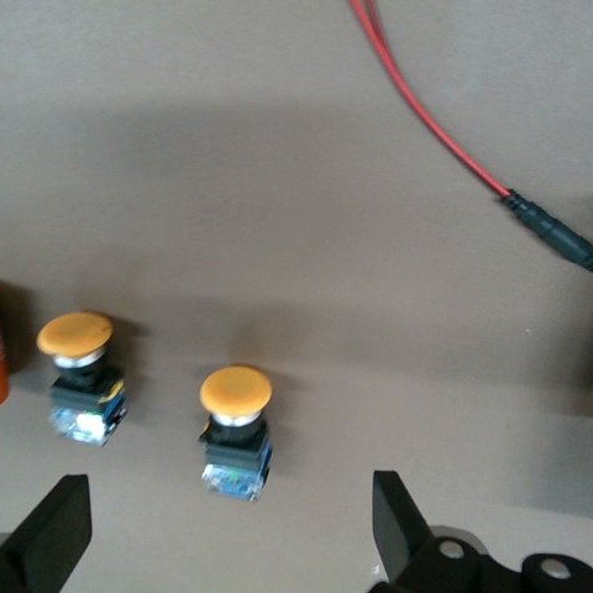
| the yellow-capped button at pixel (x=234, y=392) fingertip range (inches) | 3.9 |
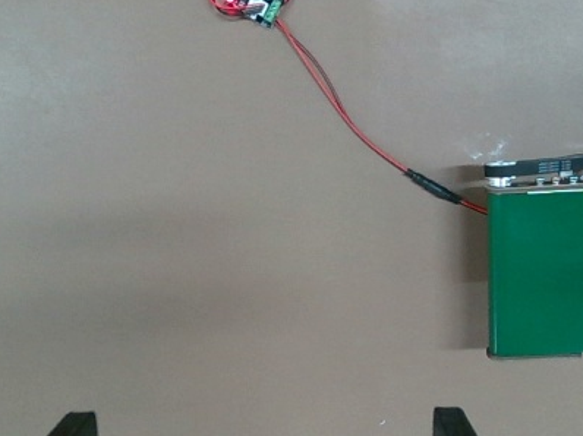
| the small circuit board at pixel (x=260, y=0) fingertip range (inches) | 17.2 |
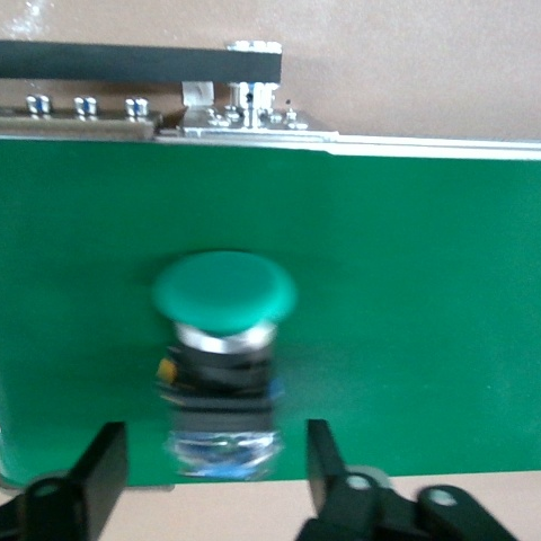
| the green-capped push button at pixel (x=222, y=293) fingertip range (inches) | 2.4 |
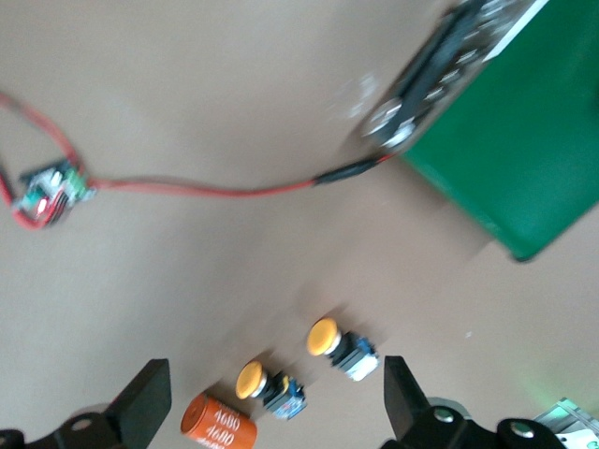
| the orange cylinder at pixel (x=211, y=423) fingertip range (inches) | 11.8 |
